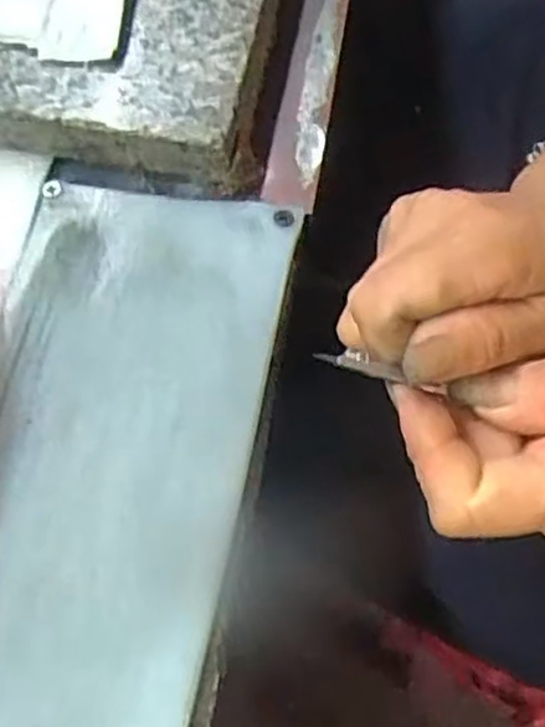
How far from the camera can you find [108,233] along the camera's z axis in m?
0.28

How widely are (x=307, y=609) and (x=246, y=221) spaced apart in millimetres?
650

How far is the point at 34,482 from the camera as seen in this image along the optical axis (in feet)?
0.81

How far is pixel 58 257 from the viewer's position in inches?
10.85

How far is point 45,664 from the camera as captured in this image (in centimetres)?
23.0

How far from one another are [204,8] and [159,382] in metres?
0.14

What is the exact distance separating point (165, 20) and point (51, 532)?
18.3 cm

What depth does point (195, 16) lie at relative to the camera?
285 mm

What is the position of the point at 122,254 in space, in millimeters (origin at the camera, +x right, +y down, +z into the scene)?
(-51, -38, 272)

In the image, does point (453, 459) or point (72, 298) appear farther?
point (72, 298)

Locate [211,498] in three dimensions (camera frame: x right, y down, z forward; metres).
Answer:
(-0.018, 0.041, 0.245)

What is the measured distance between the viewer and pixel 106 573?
0.24 m

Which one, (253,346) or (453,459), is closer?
(453,459)

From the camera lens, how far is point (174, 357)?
10.18 inches

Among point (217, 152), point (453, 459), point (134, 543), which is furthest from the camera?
point (217, 152)

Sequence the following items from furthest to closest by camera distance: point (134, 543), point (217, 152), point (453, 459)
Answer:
point (217, 152) → point (134, 543) → point (453, 459)

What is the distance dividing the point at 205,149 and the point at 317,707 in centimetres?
70.9

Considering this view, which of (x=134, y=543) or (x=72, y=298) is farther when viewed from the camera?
(x=72, y=298)

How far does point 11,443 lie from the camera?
254mm

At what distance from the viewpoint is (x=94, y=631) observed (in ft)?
0.76

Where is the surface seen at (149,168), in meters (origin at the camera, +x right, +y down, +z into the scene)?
(-0.044, -0.072, 0.285)

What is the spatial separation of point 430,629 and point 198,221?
71.2 cm

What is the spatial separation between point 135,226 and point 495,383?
13.4 cm
